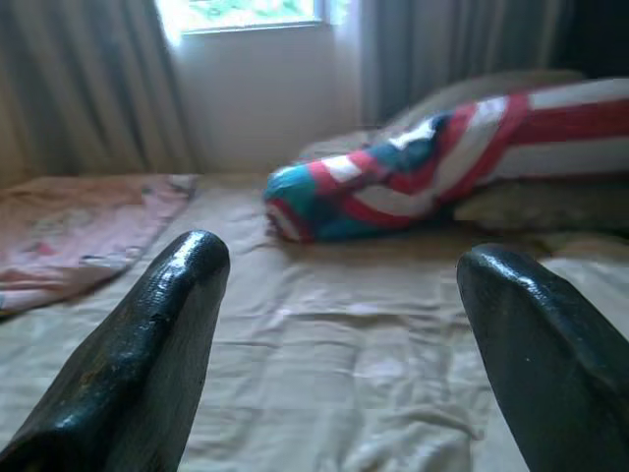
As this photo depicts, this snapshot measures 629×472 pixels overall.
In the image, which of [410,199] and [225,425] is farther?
[410,199]

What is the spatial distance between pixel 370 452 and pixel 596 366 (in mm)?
477

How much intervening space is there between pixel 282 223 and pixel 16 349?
555mm

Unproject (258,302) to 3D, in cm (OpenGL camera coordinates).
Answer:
(-11.5, -12.5, -77.3)

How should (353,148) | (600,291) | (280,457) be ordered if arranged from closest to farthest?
1. (280,457)
2. (600,291)
3. (353,148)

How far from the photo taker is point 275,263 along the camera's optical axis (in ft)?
2.94

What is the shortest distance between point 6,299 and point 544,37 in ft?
4.94

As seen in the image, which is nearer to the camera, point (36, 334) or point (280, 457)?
point (280, 457)

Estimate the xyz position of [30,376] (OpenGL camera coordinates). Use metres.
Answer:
(-0.447, -0.214, -0.614)

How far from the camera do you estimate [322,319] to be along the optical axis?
28.25 inches

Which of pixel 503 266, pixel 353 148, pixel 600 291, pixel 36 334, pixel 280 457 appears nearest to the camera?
pixel 503 266

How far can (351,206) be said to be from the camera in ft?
2.95

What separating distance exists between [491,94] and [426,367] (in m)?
0.71

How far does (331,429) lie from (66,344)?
1.618 ft

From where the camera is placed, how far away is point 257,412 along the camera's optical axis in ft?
1.77

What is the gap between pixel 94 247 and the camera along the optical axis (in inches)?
37.68

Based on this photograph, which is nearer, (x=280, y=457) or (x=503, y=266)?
(x=503, y=266)

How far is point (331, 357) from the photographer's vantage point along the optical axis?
0.63 metres

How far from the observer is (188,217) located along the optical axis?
1.14 meters

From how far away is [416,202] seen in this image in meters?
0.89

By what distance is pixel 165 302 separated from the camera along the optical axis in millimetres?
69

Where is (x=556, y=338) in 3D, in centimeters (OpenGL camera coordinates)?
(3.9, -1.7, -6.5)

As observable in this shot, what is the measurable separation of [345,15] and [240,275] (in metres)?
0.82
